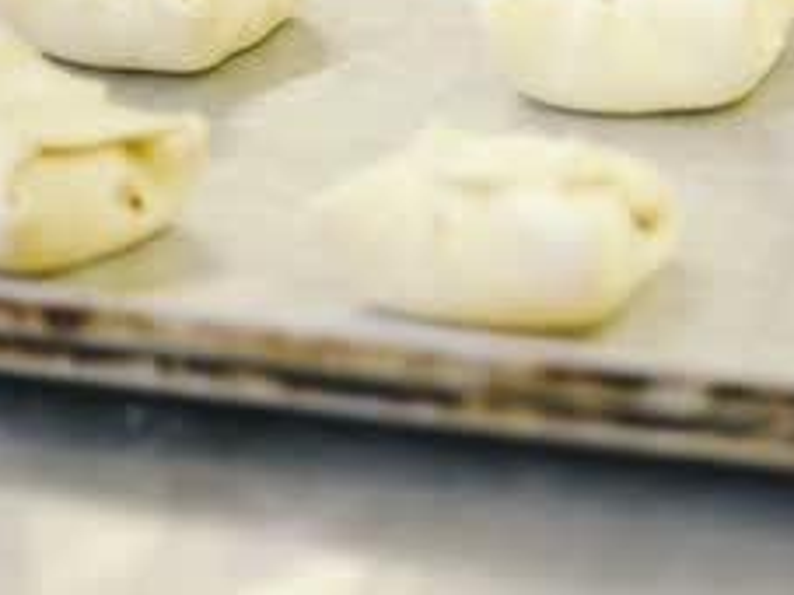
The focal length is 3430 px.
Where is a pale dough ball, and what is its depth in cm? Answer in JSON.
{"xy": [501, 229], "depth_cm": 72.3}
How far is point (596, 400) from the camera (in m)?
0.698
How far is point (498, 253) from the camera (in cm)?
72.1
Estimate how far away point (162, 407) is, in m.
0.741
